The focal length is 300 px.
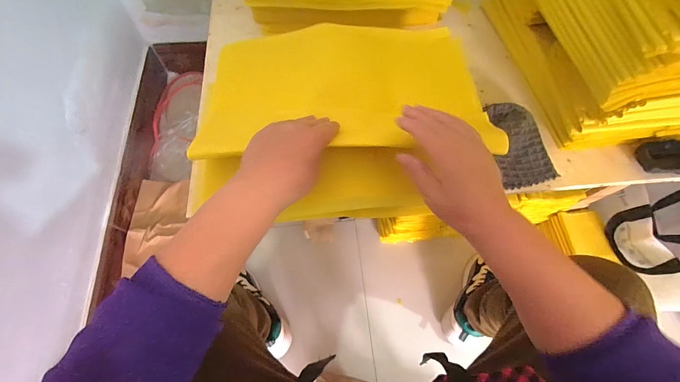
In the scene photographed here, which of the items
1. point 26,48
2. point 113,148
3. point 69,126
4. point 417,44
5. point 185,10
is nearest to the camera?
point 417,44

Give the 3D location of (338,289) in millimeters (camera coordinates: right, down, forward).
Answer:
(-3, 258, 786)

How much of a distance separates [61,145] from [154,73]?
498mm

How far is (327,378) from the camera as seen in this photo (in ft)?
2.277

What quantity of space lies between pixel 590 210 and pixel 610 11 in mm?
654

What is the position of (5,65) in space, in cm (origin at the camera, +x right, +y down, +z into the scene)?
(-58.1, -21.8, 52.1)

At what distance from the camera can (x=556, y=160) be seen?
0.485 m

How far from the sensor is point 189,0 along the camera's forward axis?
0.892 meters

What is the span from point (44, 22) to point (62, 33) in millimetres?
47

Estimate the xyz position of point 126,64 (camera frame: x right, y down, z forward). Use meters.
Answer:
(-0.616, -0.364, 0.864)

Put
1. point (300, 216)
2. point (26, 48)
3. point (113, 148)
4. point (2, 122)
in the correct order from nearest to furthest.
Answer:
1. point (300, 216)
2. point (2, 122)
3. point (26, 48)
4. point (113, 148)

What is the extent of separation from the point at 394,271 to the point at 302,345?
0.969 feet

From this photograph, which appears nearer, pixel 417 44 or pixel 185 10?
pixel 417 44

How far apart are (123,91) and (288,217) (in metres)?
0.802

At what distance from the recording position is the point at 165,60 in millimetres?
1049

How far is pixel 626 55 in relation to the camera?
30.9 cm

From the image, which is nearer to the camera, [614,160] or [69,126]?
[614,160]

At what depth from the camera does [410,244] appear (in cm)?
81.9

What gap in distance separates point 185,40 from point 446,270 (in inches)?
42.38

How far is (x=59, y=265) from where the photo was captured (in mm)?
577

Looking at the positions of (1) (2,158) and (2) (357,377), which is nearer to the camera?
(1) (2,158)

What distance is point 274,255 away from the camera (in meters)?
0.823

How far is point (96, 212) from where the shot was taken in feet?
2.257
